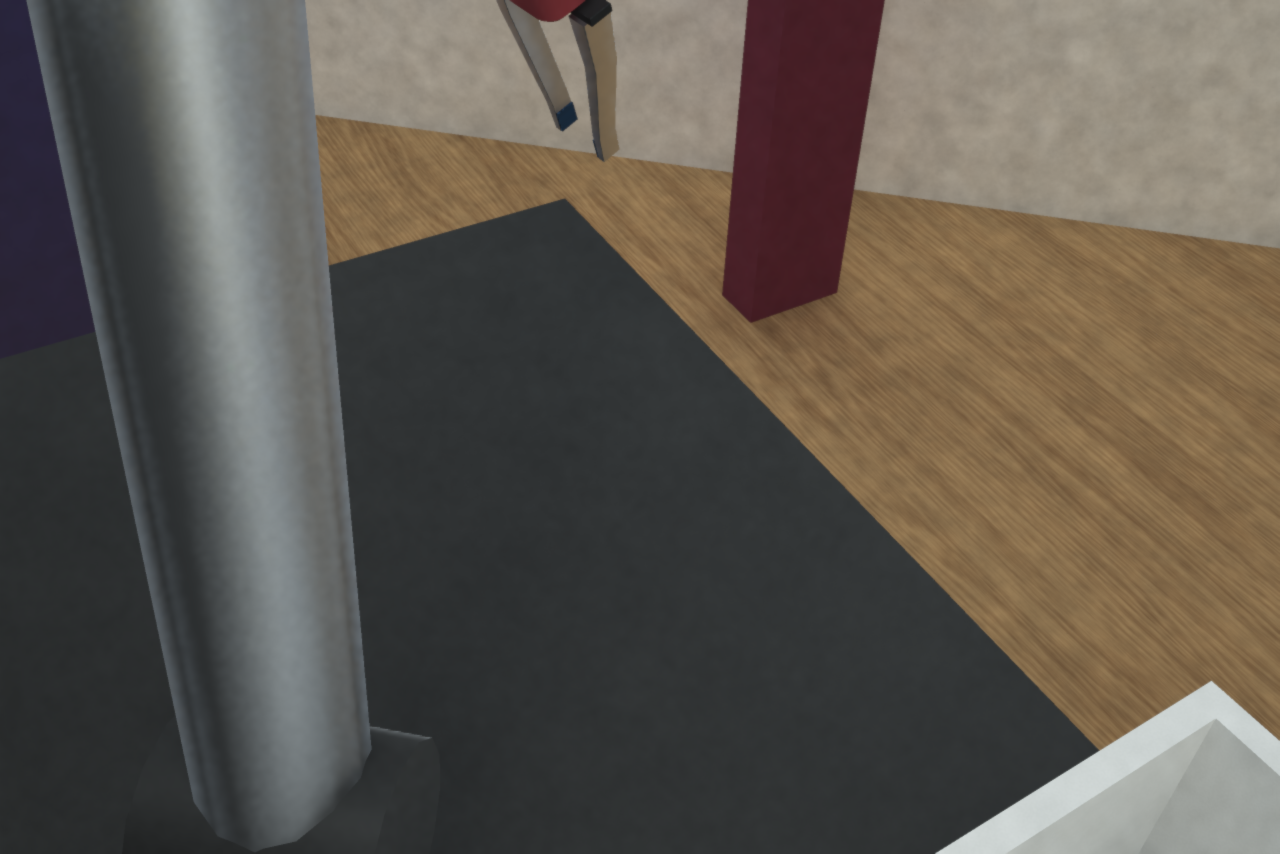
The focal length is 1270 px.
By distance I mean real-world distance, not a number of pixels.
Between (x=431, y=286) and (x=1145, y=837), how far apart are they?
26.12 inches

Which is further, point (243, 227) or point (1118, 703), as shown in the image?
point (1118, 703)

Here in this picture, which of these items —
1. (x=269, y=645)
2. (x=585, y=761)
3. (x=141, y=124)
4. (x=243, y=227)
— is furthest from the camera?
(x=585, y=761)

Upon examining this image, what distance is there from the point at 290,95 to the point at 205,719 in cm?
19.6

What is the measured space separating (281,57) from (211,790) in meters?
0.238

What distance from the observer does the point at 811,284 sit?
2365 mm

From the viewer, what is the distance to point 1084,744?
0.691 metres

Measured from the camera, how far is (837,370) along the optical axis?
7.394ft

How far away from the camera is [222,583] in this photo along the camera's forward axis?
13.89 inches

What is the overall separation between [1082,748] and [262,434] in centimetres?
52.3

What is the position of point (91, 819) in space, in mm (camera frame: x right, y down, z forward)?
(-278, 199, 642)

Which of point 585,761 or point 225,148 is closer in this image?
point 225,148

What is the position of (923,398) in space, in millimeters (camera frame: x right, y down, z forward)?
(493, -50, 2204)

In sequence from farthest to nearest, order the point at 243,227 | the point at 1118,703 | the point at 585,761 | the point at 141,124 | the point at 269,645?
the point at 1118,703 → the point at 585,761 → the point at 269,645 → the point at 243,227 → the point at 141,124

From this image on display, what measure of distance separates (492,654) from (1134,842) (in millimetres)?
364

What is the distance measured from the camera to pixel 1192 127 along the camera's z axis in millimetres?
2453

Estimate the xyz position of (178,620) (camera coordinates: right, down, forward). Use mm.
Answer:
(-133, 56, 365)

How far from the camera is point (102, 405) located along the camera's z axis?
872 millimetres

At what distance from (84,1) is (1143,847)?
18.43 inches

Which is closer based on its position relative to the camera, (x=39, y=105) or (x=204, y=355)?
(x=204, y=355)

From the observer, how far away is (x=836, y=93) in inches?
82.62

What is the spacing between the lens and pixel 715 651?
2.398ft

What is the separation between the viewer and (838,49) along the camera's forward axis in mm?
2041
